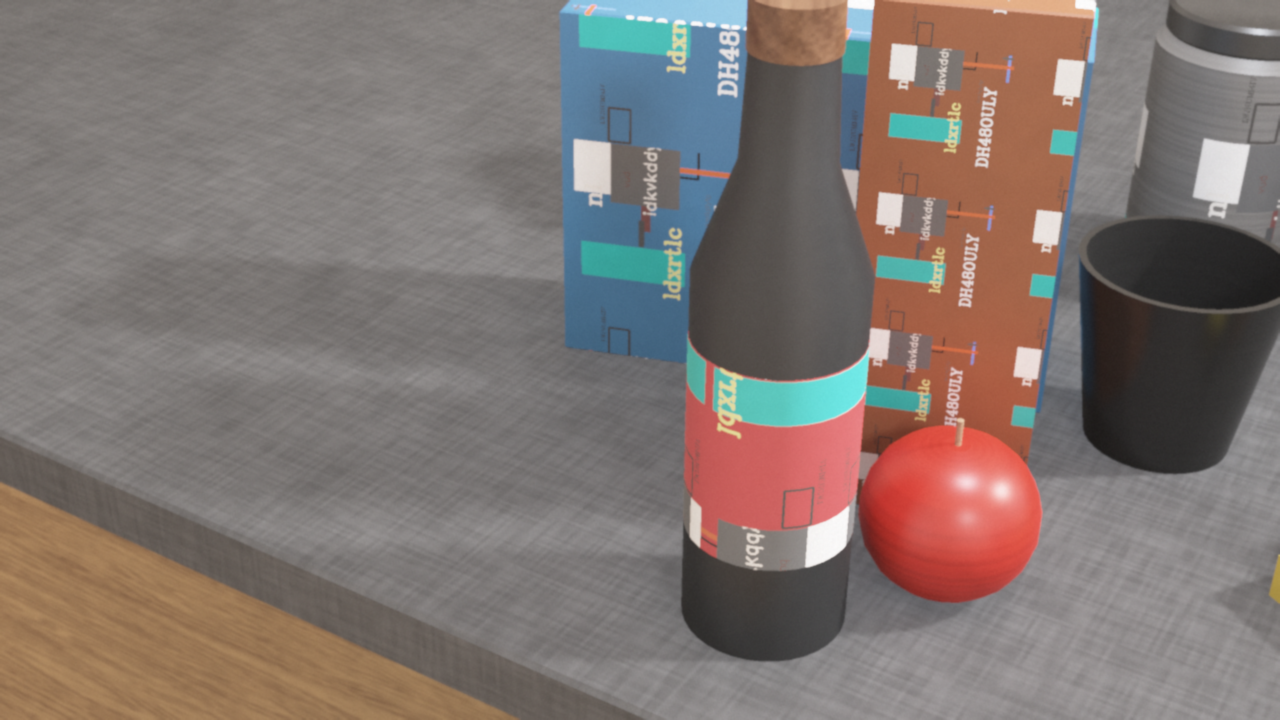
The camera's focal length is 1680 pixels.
**Along the camera's viewing axis, how much farther is the cup at (1171,356) than the bottle at (777,356)? Give it in centimeters.**
About 12.8 cm.

**Along the camera's viewing axis, how much farther is point (228,405) than point (751,112)? Give it in centimeters.**
About 22.3 cm.

**Along the camera's viewing axis, how much farther is point (239,96) than point (710,343)? Give it in centimeters.**
About 50.4 cm.

**Does point (998,264) lie beyond 30 cm of the camera?**
Yes.

**What distance is point (1019,232) from the camera at? Give it in centimeters.**
About 59.6 cm.

**Guess how far point (987,231) is from the lens. Give it in centimeters.**
About 59.8 cm.

